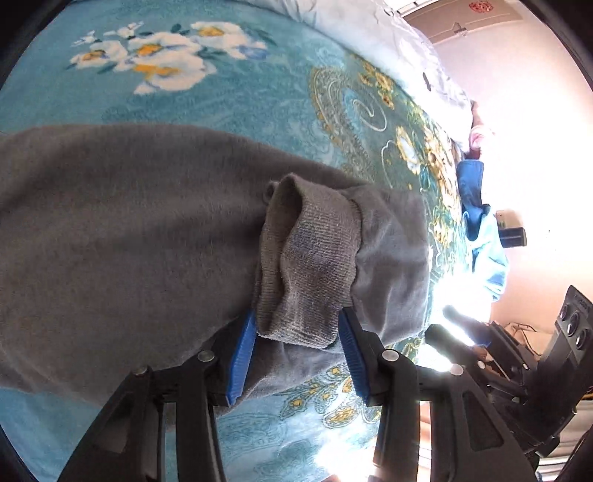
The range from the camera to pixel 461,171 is 48.0 cm.
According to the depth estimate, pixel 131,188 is 9.8 cm from the camera.
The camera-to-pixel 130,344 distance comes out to 8.8 cm.
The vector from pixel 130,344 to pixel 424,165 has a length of 46.8 cm.
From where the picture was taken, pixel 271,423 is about 16.0 cm away.
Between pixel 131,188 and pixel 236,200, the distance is 6.5 cm.
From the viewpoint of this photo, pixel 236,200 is 13.5 cm away.
